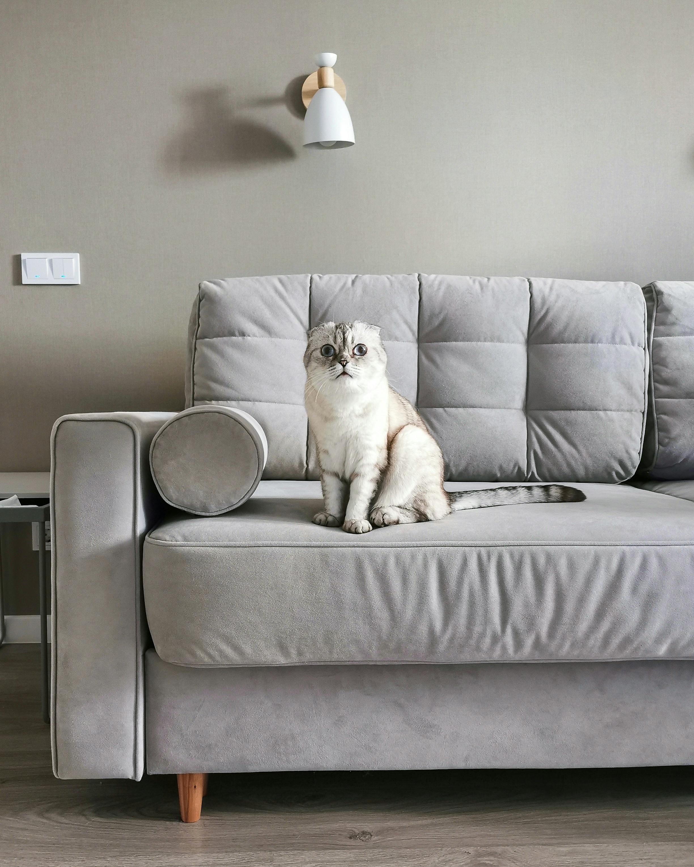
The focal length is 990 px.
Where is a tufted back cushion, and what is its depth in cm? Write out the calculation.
Pixel: (447, 364)
Endpoints: (190, 340), (645, 388)
Size in the image = sqrt((645 - 190)**2 + (388 - 340)**2) = 458 px
Actual size ~ 90.9 cm
Depth = focal length * actual size / size in the image = 990 * 90.9 / 458 = 196.5 cm
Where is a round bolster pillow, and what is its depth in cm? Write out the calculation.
Pixel: (208, 459)
Endpoints: (154, 483), (265, 434)
Size in the image = sqrt((265 - 154)**2 + (483 - 434)**2) = 121 px
Actual size ~ 17.8 cm
Depth = focal length * actual size / size in the image = 990 * 17.8 / 121 = 145.6 cm
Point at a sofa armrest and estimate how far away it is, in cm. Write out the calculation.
Pixel: (100, 590)
Endpoints: (95, 777), (105, 413)
Size in the image = sqrt((105 - 95)**2 + (777 - 413)**2) = 364 px
Actual size ~ 52.2 cm
Depth = focal length * actual size / size in the image = 990 * 52.2 / 364 = 142.0 cm
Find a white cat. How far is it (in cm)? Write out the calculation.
Pixel: (382, 441)
Endpoints: (303, 363), (457, 509)
Size in the image = sqrt((457 - 303)**2 + (509 - 363)**2) = 212 px
Actual size ~ 32.4 cm
Depth = focal length * actual size / size in the image = 990 * 32.4 / 212 = 151.3 cm
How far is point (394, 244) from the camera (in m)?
2.272
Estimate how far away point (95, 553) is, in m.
1.418
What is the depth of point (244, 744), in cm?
144.2
